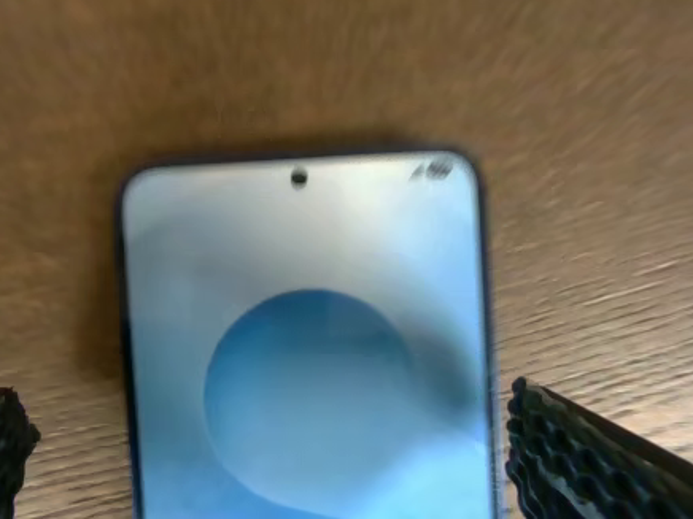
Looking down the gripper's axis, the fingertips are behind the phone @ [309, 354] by 1.1 centimetres.
